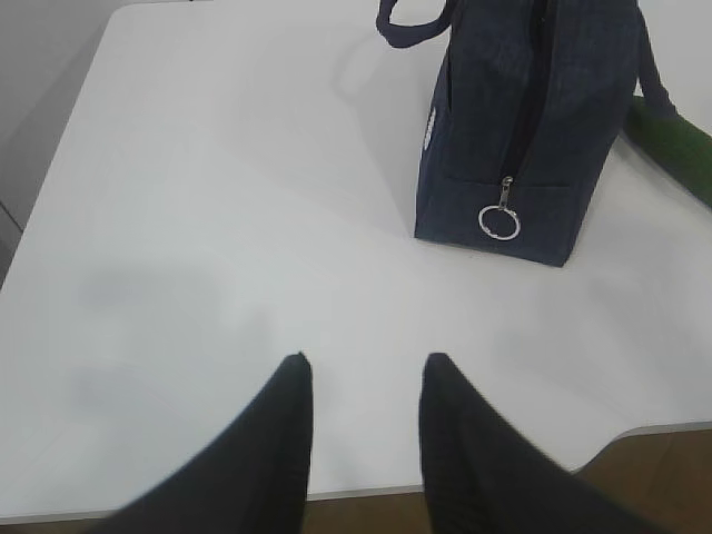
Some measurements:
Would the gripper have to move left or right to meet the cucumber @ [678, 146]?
right
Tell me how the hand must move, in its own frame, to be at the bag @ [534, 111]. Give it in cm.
right: 7.4 centimetres, up: 4.6 centimetres, forward: 14.5 centimetres
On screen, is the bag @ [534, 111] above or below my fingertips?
above
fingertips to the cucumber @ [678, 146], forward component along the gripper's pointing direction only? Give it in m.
roughly 0.240 metres
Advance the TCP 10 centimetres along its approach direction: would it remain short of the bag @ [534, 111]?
yes
